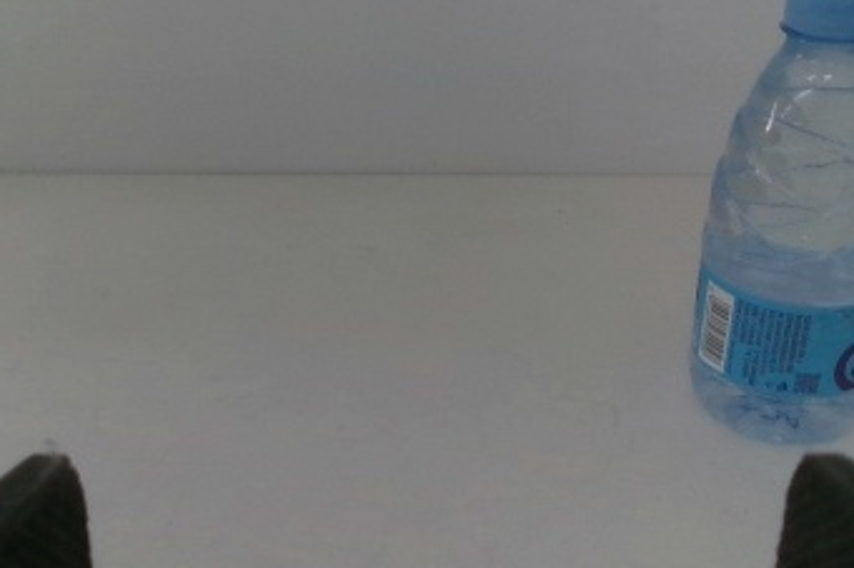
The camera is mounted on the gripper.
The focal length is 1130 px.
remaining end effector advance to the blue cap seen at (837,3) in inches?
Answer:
10.0
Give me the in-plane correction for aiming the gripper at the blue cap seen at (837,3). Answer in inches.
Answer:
5.3 right / 0.6 up
